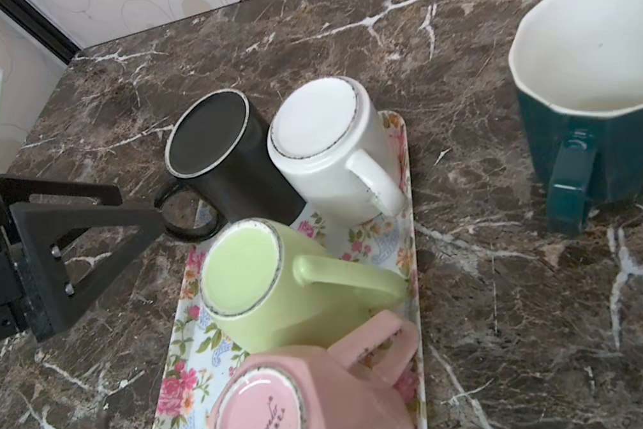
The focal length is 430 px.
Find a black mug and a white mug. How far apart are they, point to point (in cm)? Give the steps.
Black mug: at (219, 165), depth ≈ 30.5 cm
White mug: at (330, 151), depth ≈ 28.5 cm
Gap across the image ≈ 7.9 cm
Depth gap = 30.5 - 28.5 = 2.0 cm
Straight-line distance = sqrt(gap across the image^2 + depth gap^2) = sqrt(7.9^2 + 2.0^2) = 8.1 cm
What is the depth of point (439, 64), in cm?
39.4
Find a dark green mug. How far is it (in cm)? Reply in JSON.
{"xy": [615, 42], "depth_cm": 24.1}
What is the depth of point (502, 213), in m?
0.30
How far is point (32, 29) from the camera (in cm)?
75.7
